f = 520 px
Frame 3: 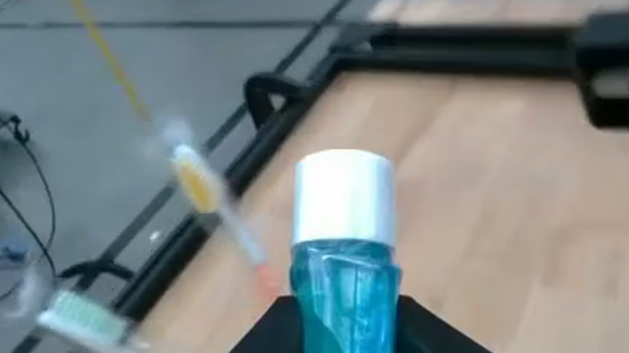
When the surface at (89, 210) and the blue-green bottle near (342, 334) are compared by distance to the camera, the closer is the blue-green bottle near (342, 334).
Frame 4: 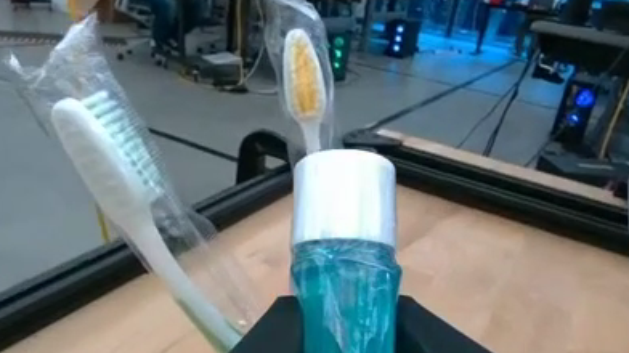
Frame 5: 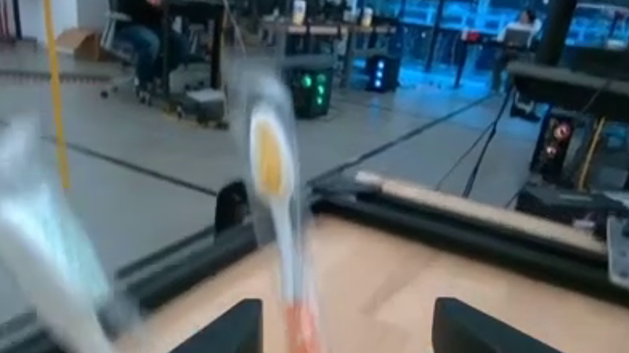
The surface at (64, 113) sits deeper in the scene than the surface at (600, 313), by 354cm.
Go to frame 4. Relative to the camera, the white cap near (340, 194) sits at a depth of 10cm.
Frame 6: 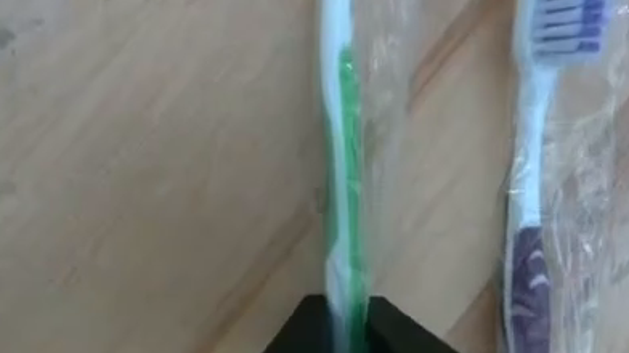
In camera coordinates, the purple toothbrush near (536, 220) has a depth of 12cm.
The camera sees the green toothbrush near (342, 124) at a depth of 11cm.
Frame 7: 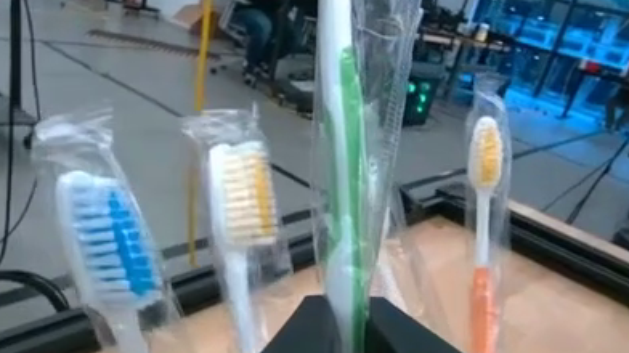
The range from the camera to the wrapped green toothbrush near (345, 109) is 11cm.
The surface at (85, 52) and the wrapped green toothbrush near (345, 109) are 495cm apart.
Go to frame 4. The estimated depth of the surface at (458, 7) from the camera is 550cm.
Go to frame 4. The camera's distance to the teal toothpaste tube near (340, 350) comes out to 9cm.
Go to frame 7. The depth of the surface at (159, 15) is 592cm.
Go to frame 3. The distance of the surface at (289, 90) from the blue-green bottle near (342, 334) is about 46cm.
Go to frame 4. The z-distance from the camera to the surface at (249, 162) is 52cm.
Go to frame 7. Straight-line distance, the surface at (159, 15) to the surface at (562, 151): 440cm.
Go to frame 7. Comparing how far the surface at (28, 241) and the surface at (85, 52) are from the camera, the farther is the surface at (85, 52).
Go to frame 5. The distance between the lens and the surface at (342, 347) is 34cm.
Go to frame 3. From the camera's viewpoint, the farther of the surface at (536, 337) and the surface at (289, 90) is the surface at (289, 90).
